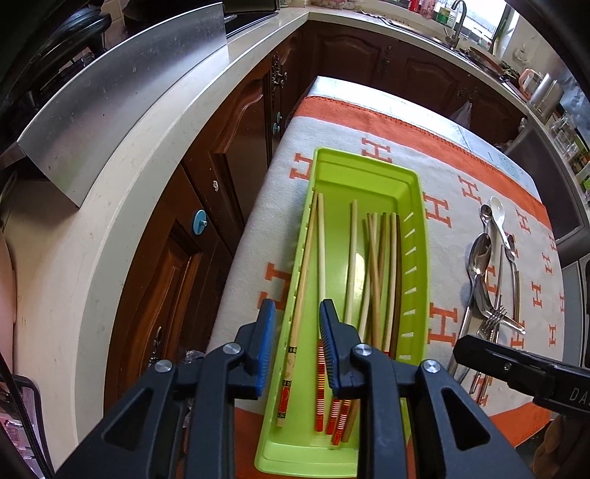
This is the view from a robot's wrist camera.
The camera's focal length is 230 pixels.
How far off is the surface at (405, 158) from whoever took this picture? 286 millimeters
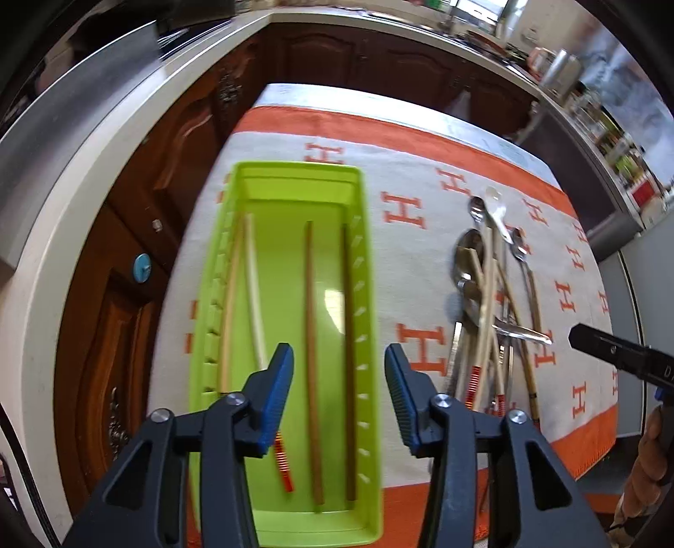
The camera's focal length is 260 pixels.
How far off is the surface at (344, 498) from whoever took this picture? 152 millimeters
